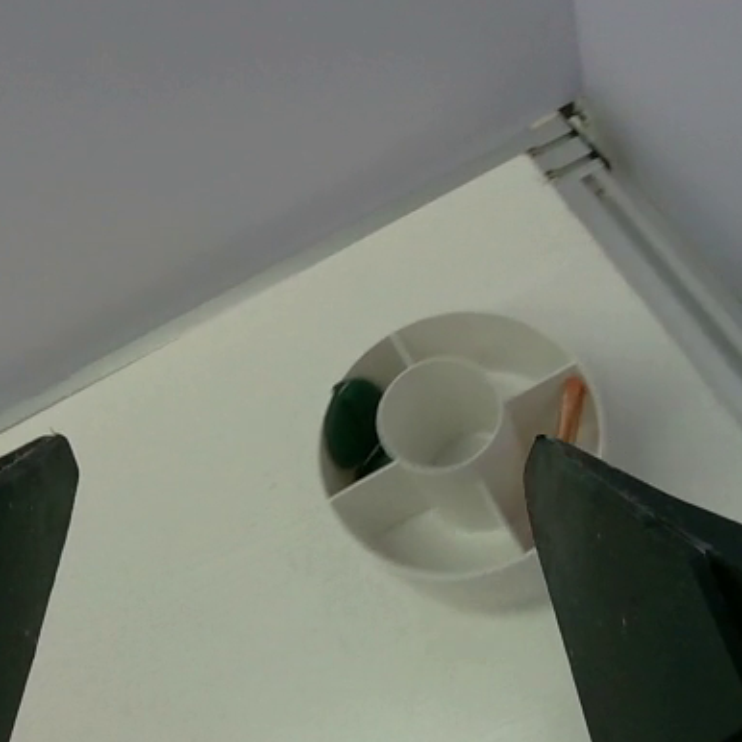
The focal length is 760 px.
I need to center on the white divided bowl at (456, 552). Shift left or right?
right
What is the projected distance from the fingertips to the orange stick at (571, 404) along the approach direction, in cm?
14.8cm
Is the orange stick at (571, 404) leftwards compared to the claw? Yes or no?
no
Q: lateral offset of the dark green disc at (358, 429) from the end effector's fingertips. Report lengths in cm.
3.4cm right
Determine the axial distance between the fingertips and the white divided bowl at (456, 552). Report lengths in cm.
10.9cm
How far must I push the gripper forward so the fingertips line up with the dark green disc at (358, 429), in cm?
16.2cm
